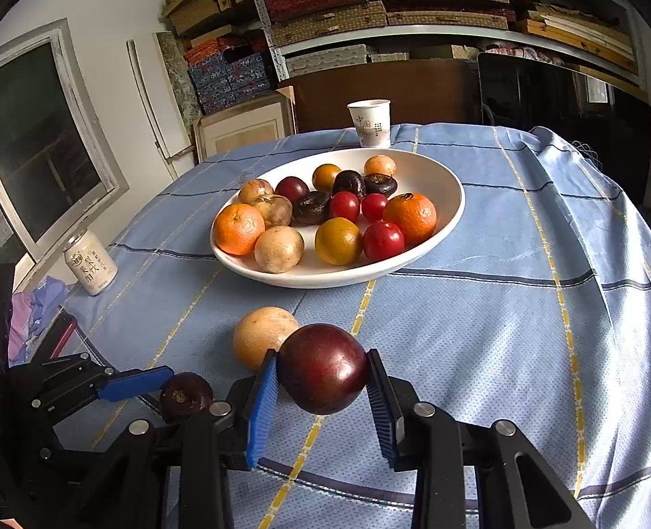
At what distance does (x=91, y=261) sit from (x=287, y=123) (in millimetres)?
1172

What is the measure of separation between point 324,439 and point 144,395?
0.153 meters

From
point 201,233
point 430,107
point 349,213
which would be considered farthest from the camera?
point 430,107

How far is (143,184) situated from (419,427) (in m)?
1.613

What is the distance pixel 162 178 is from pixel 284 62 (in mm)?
908

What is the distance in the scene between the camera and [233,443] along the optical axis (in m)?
0.063

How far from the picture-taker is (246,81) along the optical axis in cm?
127.4

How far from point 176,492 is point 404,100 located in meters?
1.355

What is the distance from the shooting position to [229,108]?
133.2cm

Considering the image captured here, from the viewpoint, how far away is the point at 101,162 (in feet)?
3.345

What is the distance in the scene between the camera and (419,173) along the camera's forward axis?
0.305m

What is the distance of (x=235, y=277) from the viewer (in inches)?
10.25

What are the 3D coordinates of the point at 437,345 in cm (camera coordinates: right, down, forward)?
(7.3, 5.1, 16.4)

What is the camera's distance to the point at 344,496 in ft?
0.348

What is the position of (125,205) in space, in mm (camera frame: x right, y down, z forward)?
(-1028, -329, 1146)

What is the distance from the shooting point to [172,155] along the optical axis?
1356 millimetres

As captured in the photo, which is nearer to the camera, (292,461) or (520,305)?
(292,461)

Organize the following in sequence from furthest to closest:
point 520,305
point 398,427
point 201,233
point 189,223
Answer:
point 189,223
point 201,233
point 520,305
point 398,427

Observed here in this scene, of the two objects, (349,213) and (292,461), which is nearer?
(292,461)

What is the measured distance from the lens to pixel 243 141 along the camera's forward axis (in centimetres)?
134.6

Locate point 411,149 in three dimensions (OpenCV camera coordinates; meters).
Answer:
(0.145, -0.197, 0.429)

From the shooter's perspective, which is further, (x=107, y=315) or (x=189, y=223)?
(x=189, y=223)

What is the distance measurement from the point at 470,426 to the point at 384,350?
102mm
